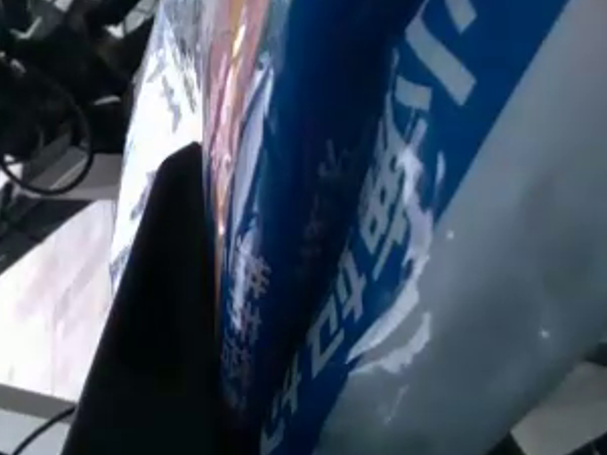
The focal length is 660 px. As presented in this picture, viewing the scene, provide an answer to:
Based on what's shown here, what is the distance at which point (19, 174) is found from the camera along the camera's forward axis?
1.886 feet

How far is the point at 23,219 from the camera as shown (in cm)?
59.9

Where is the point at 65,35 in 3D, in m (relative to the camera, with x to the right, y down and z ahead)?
(-0.200, -0.163, 0.532)

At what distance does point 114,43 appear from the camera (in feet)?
1.806

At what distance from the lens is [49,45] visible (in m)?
0.529

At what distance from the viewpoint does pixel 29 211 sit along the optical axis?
600 mm

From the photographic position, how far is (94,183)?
0.572m

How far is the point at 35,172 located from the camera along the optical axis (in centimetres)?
57.2

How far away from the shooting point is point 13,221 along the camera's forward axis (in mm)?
597

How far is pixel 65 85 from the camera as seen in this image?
539mm
